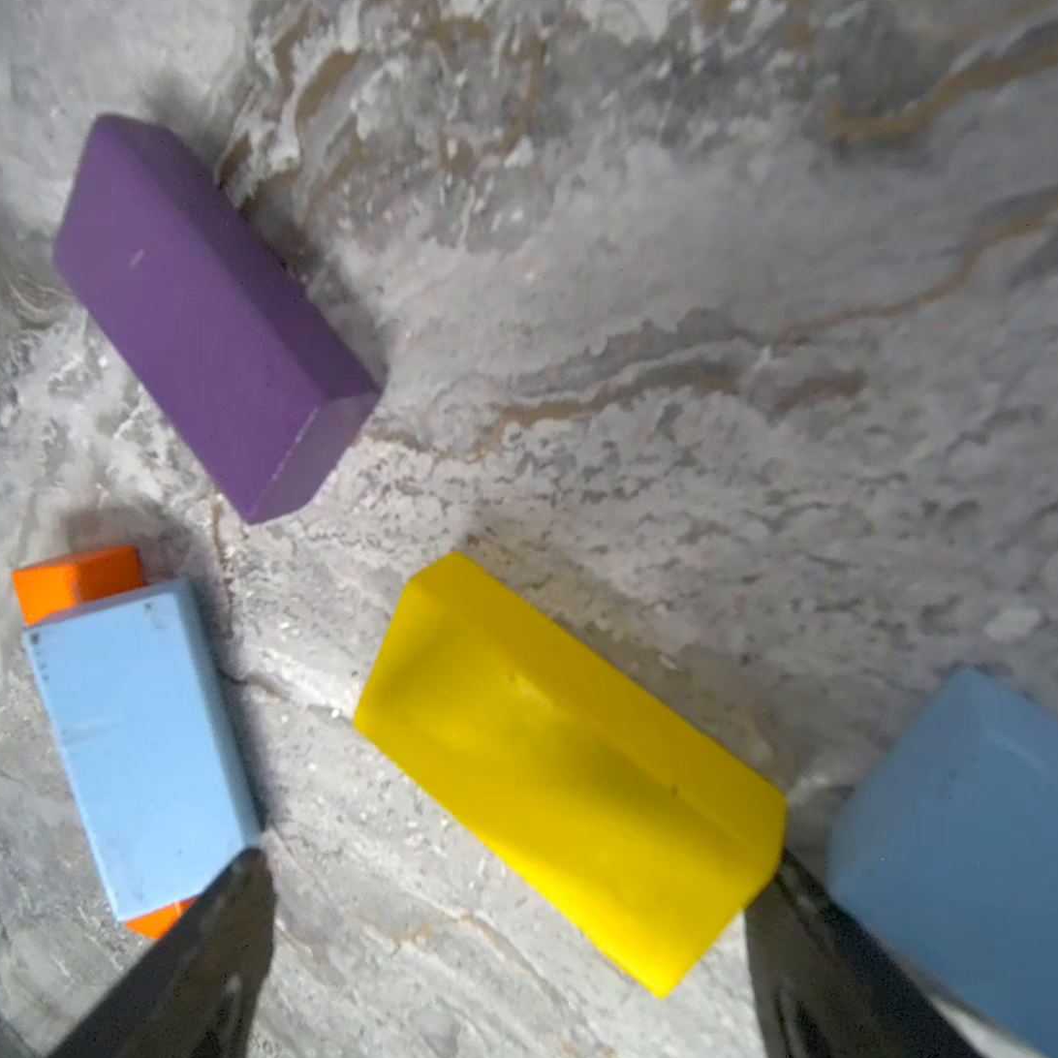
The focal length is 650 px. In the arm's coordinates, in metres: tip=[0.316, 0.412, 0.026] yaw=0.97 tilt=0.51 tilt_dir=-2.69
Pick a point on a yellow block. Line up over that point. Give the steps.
Yellow block: at (613, 804)
Going straight down, the gripper lands at: (524, 889)
Error right in the image ≈ 0.013 m
Error up in the image ≈ 0.018 m
Image right, in the arm's axes = (cos(yaw), sin(yaw)) = (cos(0.97), sin(0.97)) = (0.565, 0.825)
Image up, in the arm's axes = (-sin(yaw), cos(yaw)) = (-0.825, 0.565)
Move = error right × image right + error up × image up = 0.013 × (0.565, 0.825) + 0.018 × (-0.825, 0.565) = (-0.008, 0.021) m
Target = tip + move = (0.316, 0.412) + (-0.008, 0.021) = (0.308, 0.433) m
Length of the move = √((-0.008)² + 0.021²) = 0.022 m
Lined up before moving (within 0.02 m)? 0.022 ≥ 0.02, so no
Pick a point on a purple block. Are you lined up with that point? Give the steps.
Purple block: at (264, 392)
Going straight down, the gripper lands at: (524, 889)
Error right in the image ≈ -0.044 m
Error up in the image ≈ 0.066 m
Image right, in the arm's axes = (cos(yaw), sin(yaw)) = (cos(0.97), sin(0.97)) = (0.565, 0.825)
Image up, in the arm's axes = (-sin(yaw), cos(yaw)) = (-0.825, 0.565)
Move = error right × image right + error up × image up = -0.044 × (0.565, 0.825) + 0.066 × (-0.825, 0.565) = (-0.079, 0.001) m
Target = tip + move = (0.316, 0.412) + (-0.079, 0.001) = (0.237, 0.413) m
Length of the move = √((-0.079)² + 0.001²) = 0.079 m
Lined up (within 0.02 m)? 0.079 ≥ 0.02, so no
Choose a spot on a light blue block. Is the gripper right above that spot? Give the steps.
Light blue block: at (122, 663)
Going straight down, the gripper lands at: (524, 889)
Error right in the image ≈ -0.089 m
Error up in the image ≈ 0.015 m
Image right, in the arm's axes = (cos(yaw), sin(yaw)) = (cos(0.97), sin(0.97)) = (0.565, 0.825)
Image up, in the arm's axes = (-sin(yaw), cos(yaw)) = (-0.825, 0.565)
Move = error right × image right + error up × image up = -0.089 × (0.565, 0.825) + 0.015 × (-0.825, 0.565) = (-0.063, -0.065) m
Target = tip + move = (0.316, 0.412) + (-0.063, -0.065) = (0.253, 0.347) m
Length of the move = √((-0.063)² + (-0.065)²) = 0.091 m
Lined up (within 0.02 m)? 0.091 ≥ 0.02, so no
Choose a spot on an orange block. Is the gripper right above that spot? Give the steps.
Orange block: at (64, 582)
Going straight down, the gripper lands at: (524, 889)
Error right in the image ≈ -0.110 m
Error up in the image ≈ 0.026 m
Image right, in the arm's axes = (cos(yaw), sin(yaw)) = (cos(0.97), sin(0.97)) = (0.565, 0.825)
Image up, in the arm's axes = (-sin(yaw), cos(yaw)) = (-0.825, 0.565)
Move = error right × image right + error up × image up = -0.110 × (0.565, 0.825) + 0.026 × (-0.825, 0.565) = (-0.084, -0.076) m
Target = tip + move = (0.316, 0.412) + (-0.084, -0.076) = (0.232, 0.336) m
Length of the move = √((-0.084)² + (-0.076)²) = 0.113 m
Lined up (within 0.02 m)? 0.113 ≥ 0.02, so no
